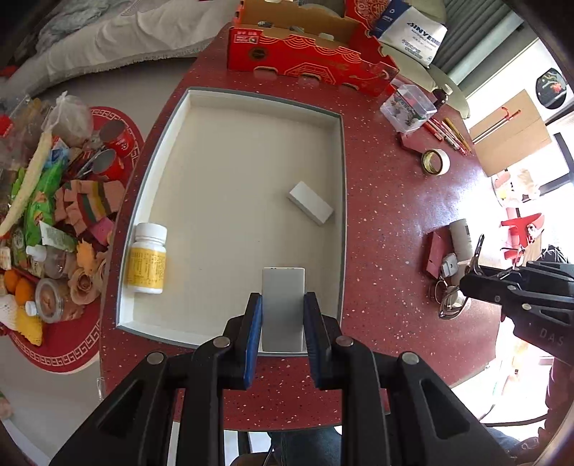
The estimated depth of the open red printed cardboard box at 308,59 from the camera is 0.258 meters.
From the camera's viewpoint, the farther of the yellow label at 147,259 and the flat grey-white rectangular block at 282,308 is the yellow label.
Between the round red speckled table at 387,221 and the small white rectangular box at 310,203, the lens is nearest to the small white rectangular box.
